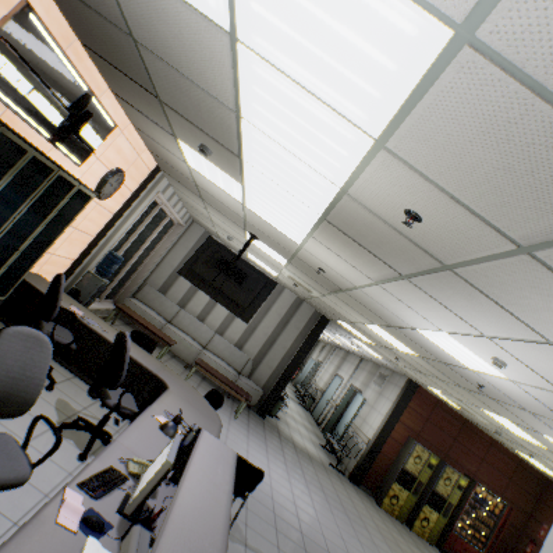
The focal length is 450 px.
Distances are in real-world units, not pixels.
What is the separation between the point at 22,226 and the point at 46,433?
212 centimetres

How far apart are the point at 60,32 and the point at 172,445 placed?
3.77 meters

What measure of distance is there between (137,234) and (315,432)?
10517 mm

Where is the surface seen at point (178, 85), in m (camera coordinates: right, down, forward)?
(-0.80, -1.60, 3.63)

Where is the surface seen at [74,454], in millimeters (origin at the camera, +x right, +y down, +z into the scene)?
(-1997, 1750, 4907)

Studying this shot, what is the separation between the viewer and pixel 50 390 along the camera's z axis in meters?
5.81

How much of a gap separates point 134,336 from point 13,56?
4769 millimetres

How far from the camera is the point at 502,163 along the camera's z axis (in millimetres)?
1827

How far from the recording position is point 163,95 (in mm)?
4146

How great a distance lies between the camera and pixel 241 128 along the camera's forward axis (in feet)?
11.7

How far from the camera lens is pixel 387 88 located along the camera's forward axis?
1.88m

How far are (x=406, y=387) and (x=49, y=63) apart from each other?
475 inches

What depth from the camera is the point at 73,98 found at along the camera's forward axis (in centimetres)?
485

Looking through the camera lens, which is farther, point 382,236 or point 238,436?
point 238,436

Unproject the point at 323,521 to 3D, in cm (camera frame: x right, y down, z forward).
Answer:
(87, 419, 821)

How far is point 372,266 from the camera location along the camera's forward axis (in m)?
4.78

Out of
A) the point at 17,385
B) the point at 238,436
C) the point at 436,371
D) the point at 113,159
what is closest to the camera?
the point at 17,385

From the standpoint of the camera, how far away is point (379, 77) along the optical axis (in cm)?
185

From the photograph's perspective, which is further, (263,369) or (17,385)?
(263,369)

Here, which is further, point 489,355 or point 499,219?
point 489,355

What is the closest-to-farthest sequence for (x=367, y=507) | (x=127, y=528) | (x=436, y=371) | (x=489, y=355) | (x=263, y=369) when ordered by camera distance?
(x=127, y=528), (x=489, y=355), (x=436, y=371), (x=367, y=507), (x=263, y=369)

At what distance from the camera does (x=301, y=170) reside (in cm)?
354

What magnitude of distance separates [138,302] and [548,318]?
10.9m
